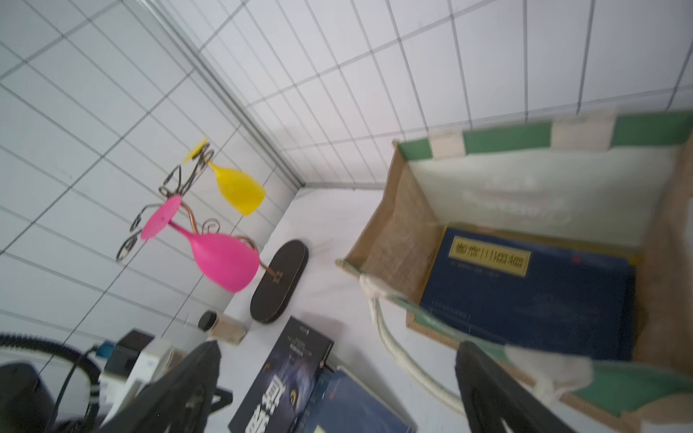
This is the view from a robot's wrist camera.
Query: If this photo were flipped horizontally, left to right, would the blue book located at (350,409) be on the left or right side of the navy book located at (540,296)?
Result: Right
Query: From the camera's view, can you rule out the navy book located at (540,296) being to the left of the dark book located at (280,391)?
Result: Yes
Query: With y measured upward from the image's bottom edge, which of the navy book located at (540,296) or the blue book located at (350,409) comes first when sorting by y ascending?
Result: The blue book
